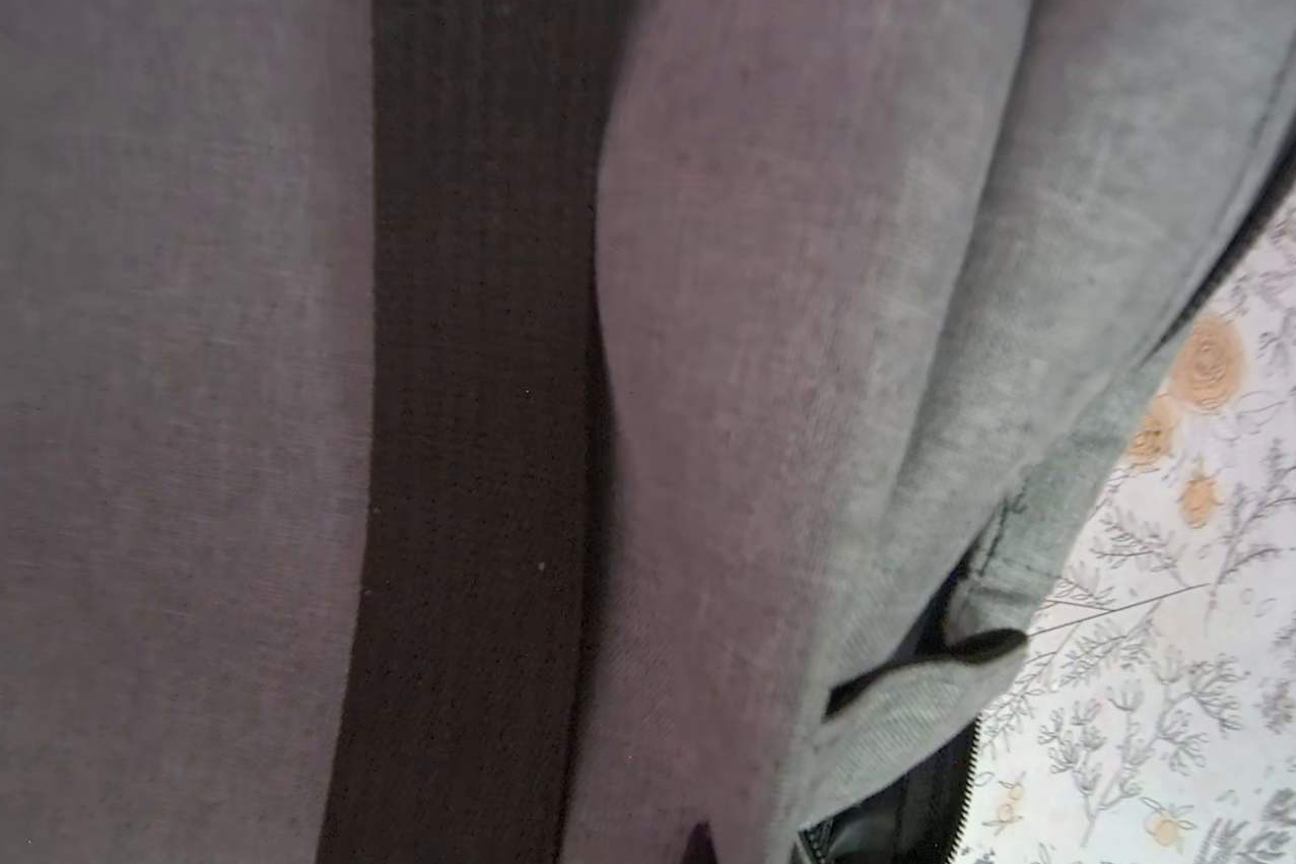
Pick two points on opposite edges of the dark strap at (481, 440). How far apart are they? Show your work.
True size: about 2.8 cm
Opposite edges: (373, 434), (589, 447)
Apparent size = sqrt((589 - 373)^2 + (447 - 434)^2) = 216 px
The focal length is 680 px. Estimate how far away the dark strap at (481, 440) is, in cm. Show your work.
Depth = focal length * true size / apparent size = 680 * 2.8 / 216 = 8.8 cm
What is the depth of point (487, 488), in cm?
9.0
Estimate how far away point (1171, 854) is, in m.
0.292
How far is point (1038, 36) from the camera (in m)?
0.075
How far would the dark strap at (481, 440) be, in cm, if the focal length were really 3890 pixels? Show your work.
Depth = focal length * true size / apparent size = 3890 * 2.8 / 216 = 50.4 cm
